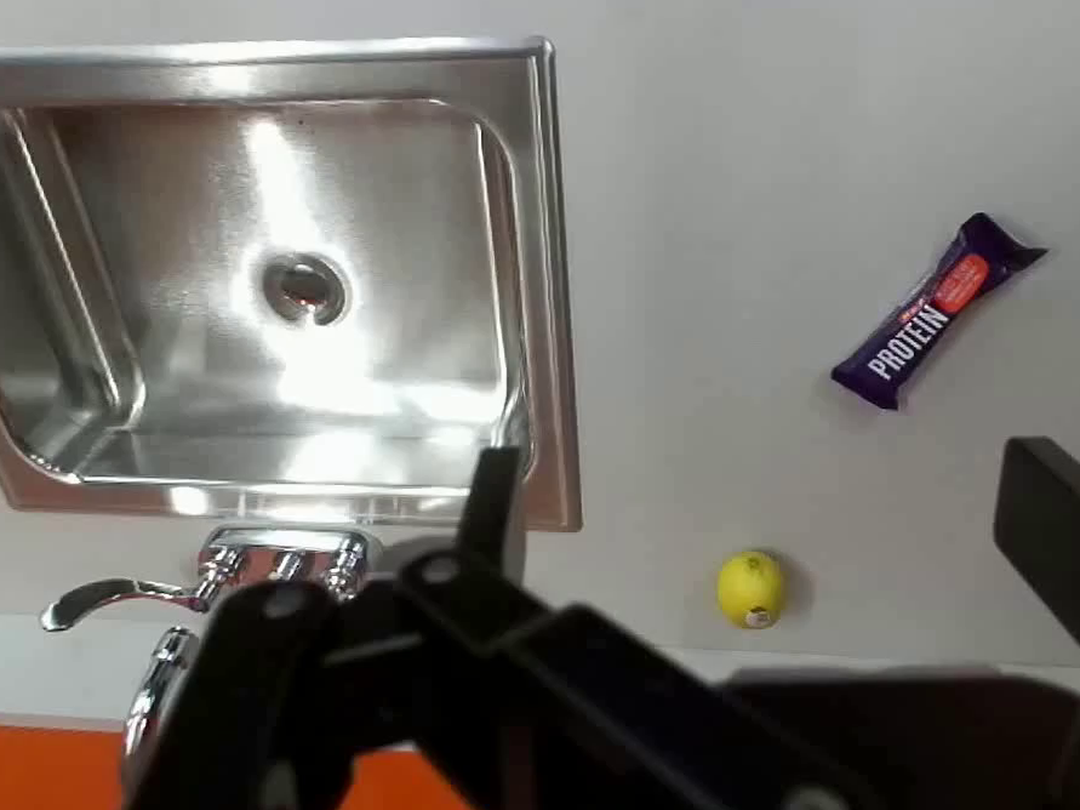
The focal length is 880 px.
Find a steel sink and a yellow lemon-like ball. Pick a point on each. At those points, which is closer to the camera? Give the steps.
Steel sink: pixel (550, 313), depth ≈ 59.7 cm
Yellow lemon-like ball: pixel (753, 588), depth ≈ 67.0 cm
Comparison: 59.7 < 67.0
Answer: steel sink
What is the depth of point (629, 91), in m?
0.52
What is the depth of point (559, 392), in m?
0.63
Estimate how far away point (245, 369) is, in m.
0.76
